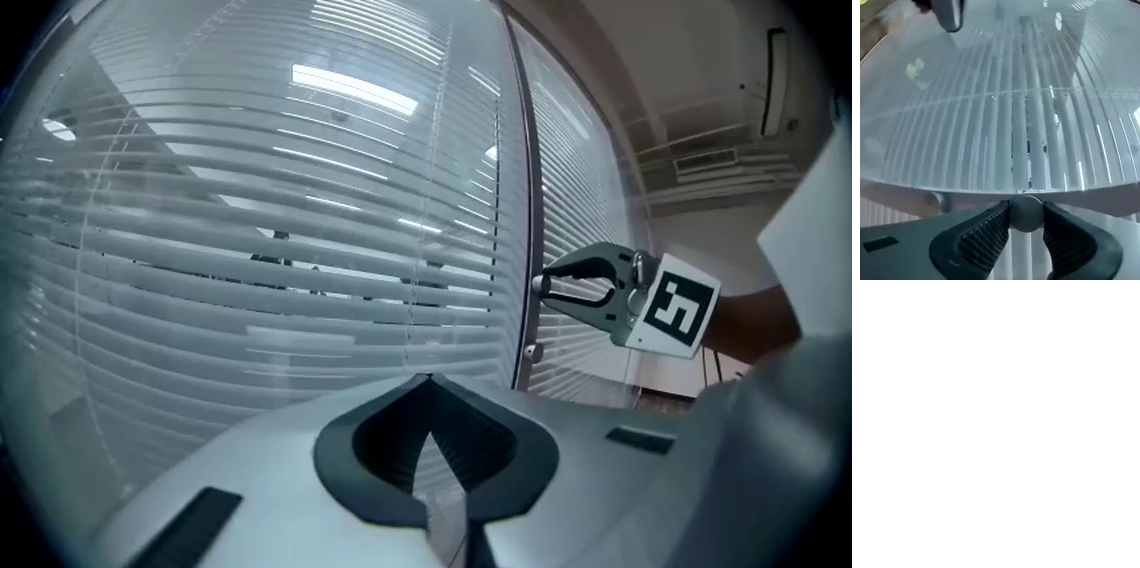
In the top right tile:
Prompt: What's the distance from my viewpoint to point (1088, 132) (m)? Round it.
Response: 0.15 metres

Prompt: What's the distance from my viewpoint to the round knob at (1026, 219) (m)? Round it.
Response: 0.10 metres

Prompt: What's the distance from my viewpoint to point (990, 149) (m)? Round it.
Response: 0.17 metres

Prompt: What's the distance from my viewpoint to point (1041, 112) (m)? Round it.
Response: 0.18 metres

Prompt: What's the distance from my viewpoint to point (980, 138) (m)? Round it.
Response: 0.18 metres

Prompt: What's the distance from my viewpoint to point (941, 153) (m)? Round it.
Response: 0.19 metres

